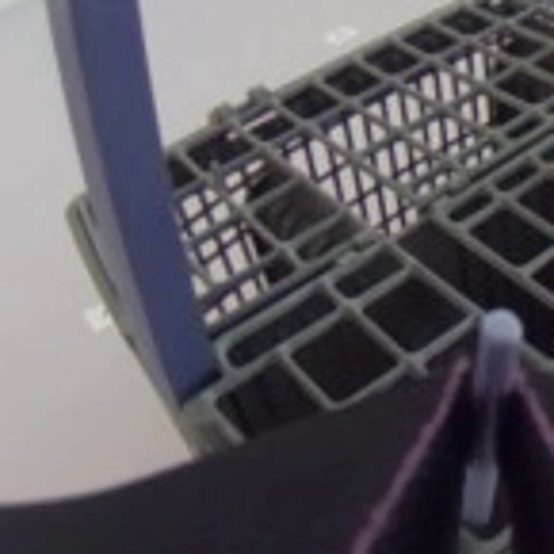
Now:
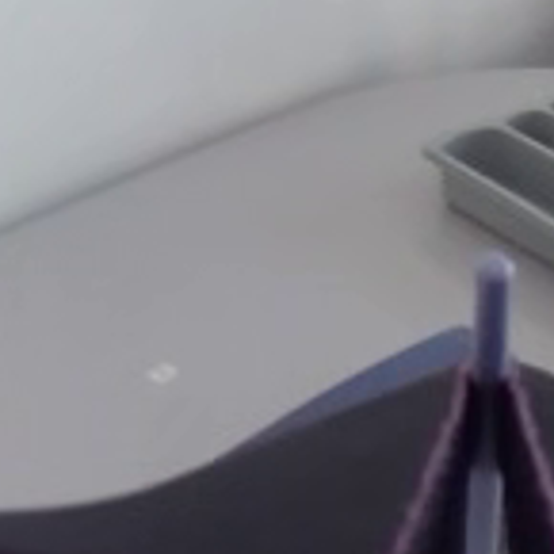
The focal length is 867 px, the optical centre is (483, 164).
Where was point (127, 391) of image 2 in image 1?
[304, 53]
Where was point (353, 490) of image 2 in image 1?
on the gripper
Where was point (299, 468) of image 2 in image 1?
on the gripper
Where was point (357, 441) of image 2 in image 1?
on the gripper
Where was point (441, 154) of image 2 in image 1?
out of view
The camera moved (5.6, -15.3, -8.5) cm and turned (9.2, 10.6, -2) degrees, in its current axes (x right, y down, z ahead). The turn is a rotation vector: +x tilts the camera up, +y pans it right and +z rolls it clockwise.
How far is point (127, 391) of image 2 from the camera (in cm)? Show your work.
In image 1: (304, 53)
Lens distortion: too large to triangulate
Depth ≈ 56.1 cm
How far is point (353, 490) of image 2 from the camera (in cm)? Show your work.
In image 1: it moves with the camera, so can't triangulate
Depth ≈ 6.0 cm
